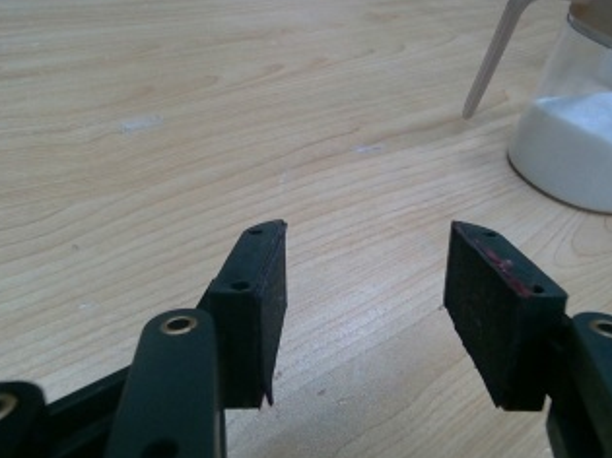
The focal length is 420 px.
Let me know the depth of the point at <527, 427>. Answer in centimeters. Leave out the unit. 12.7
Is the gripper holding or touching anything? No, its two black jaws are open with nothing between them.
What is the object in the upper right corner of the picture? A clear container of white powder
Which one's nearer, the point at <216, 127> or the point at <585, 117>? point at <585, 117>
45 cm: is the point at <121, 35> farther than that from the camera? no
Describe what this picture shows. An open black gripper is over a light wood-grain surface, with a clear container partly filled with something white at the upper right.
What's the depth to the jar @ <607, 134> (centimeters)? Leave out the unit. 18.3
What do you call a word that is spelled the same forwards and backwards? It is called a palindrome.
